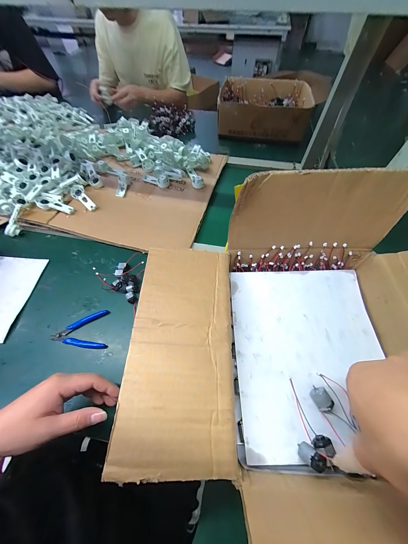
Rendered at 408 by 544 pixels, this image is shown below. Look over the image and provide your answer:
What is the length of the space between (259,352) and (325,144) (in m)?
0.758

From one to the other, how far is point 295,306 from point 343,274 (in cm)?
10.4

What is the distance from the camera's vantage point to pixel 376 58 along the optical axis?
0.490 metres

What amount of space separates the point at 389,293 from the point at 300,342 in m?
0.146

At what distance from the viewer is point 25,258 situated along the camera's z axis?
0.519 metres

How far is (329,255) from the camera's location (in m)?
0.325

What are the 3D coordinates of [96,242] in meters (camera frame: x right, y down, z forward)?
(-0.290, -0.080, 0.544)

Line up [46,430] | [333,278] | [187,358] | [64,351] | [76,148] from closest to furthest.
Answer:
[187,358] → [46,430] → [333,278] → [64,351] → [76,148]

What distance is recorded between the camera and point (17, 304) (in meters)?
0.468

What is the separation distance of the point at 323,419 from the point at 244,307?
169 mm

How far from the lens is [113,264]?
0.514m

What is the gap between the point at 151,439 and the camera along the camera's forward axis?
7.36 inches

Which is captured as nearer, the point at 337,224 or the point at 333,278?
the point at 337,224

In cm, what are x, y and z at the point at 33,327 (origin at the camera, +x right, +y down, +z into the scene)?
(-37.2, 12.0, 43.8)

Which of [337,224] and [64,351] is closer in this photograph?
[337,224]

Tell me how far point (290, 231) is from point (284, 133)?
2.453 ft

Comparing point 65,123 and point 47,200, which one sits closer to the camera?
point 47,200

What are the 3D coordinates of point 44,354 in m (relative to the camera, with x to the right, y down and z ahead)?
(-0.326, 0.168, 0.410)

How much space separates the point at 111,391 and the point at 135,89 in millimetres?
1029

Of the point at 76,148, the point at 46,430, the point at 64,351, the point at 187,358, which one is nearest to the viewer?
the point at 187,358

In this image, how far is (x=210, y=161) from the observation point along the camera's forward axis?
71.4cm

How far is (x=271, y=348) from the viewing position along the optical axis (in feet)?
0.964

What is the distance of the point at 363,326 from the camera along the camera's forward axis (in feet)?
0.997
